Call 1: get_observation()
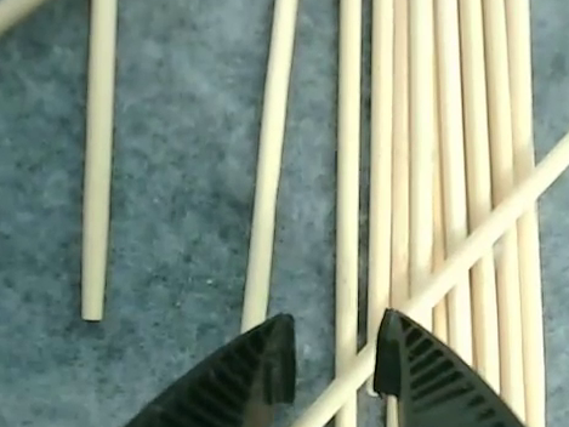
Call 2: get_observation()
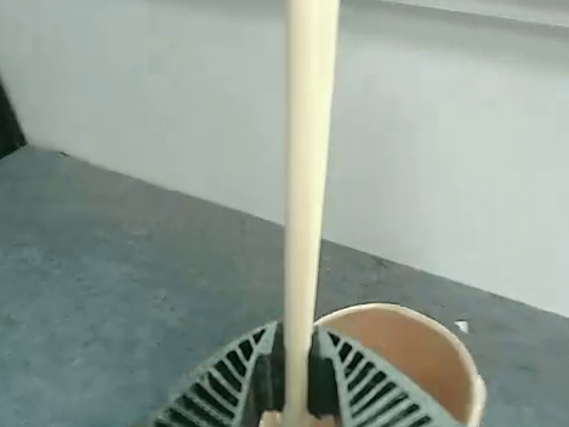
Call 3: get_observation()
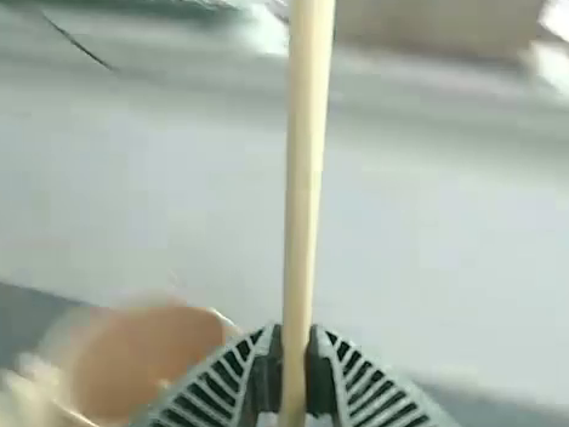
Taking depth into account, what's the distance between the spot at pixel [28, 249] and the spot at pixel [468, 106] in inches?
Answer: 18.5
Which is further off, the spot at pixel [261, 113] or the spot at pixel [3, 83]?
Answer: spot at pixel [3, 83]
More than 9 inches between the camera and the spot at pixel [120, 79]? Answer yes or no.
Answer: yes
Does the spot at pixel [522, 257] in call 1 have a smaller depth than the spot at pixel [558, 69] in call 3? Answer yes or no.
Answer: yes
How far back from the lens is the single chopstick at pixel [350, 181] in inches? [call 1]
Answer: 6.2
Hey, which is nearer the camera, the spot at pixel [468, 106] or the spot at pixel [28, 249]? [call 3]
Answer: spot at pixel [468, 106]
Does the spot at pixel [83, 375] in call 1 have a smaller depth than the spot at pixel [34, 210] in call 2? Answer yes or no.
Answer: yes
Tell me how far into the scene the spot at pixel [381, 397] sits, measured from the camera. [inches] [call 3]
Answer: 3.9
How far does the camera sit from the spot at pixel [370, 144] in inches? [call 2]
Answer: 18.3
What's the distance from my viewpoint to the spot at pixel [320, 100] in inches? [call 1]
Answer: 6.4
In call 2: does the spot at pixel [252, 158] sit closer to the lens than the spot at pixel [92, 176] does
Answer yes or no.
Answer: yes
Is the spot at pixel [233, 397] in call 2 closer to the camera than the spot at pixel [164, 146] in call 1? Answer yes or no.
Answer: yes
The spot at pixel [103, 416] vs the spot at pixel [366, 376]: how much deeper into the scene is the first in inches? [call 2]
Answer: 13.1
